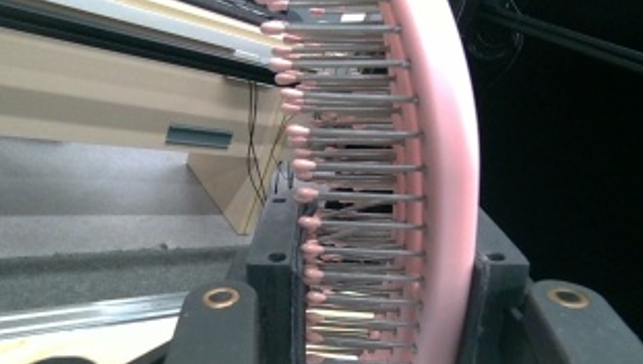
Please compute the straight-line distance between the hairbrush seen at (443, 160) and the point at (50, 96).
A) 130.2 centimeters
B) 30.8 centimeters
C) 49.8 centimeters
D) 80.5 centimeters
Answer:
A
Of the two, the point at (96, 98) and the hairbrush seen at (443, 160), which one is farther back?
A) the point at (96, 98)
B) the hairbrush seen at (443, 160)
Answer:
A
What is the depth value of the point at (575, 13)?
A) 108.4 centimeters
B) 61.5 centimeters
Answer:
A
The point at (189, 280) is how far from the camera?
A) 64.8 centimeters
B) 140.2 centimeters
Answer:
B
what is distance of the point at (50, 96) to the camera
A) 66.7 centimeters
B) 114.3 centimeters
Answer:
B
